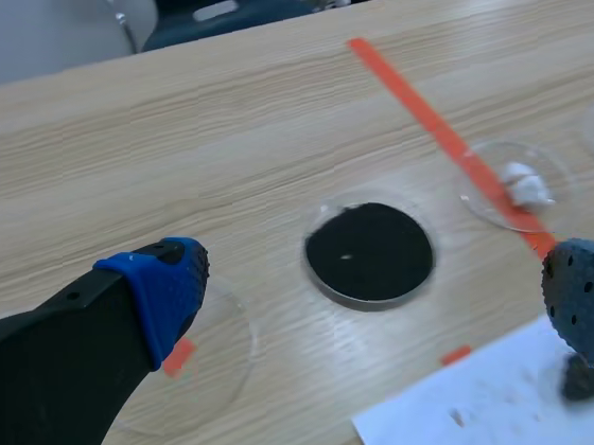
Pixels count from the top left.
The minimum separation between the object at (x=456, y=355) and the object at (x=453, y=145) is 9 centimeters.
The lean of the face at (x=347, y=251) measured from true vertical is 88 degrees.
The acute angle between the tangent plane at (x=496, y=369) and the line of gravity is 90 degrees.
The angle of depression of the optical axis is 51 degrees.
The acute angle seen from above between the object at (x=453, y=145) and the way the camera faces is 19 degrees.
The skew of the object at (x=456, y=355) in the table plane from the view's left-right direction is 23 degrees.
